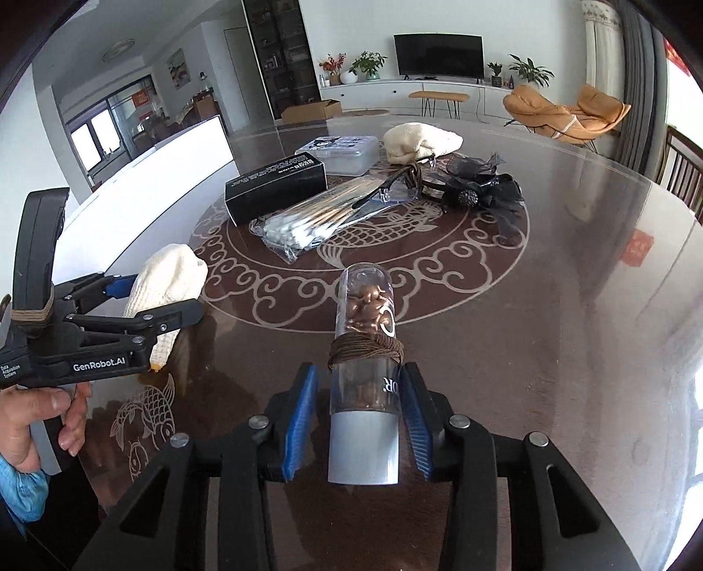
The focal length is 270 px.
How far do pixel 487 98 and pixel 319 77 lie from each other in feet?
5.893

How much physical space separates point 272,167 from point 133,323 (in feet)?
0.684

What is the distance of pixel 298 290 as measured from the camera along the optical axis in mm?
175

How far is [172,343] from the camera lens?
15.6 centimetres

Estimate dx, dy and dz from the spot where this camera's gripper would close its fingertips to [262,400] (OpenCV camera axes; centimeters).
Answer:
(-5.0, 1.6, 0.0)

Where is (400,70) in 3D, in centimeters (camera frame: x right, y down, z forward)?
(45.3, -233.6, 197.0)

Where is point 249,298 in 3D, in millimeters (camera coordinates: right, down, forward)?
(-74, -2, 178)

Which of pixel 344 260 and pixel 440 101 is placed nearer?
pixel 344 260

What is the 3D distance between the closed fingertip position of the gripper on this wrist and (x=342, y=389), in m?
0.031

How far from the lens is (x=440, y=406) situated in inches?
3.17

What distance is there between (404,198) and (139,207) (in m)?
0.386

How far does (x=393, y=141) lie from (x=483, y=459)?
0.289 m

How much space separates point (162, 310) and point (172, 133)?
15.094 ft

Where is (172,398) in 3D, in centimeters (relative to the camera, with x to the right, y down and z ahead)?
(-11.7, 6.2, 13.5)

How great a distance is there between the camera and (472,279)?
0.521 ft

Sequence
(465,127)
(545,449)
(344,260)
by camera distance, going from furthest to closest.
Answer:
(465,127) → (344,260) → (545,449)

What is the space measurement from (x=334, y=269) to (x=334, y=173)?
0.521 ft

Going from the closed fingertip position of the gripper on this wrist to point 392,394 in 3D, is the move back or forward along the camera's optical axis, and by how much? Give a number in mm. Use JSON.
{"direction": "back", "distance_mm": 31}

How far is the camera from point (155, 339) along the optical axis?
5.07 inches

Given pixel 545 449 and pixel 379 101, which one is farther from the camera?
pixel 379 101

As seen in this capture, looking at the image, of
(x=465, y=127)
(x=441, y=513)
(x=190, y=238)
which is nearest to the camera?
(x=441, y=513)

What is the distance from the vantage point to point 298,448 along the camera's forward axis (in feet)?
0.244

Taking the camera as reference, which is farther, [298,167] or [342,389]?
[298,167]

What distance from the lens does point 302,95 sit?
8.233 ft

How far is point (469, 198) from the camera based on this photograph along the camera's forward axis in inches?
7.57

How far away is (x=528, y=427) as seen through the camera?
0.098 meters

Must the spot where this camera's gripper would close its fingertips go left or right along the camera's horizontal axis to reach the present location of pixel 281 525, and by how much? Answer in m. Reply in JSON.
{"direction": "left", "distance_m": 0.034}
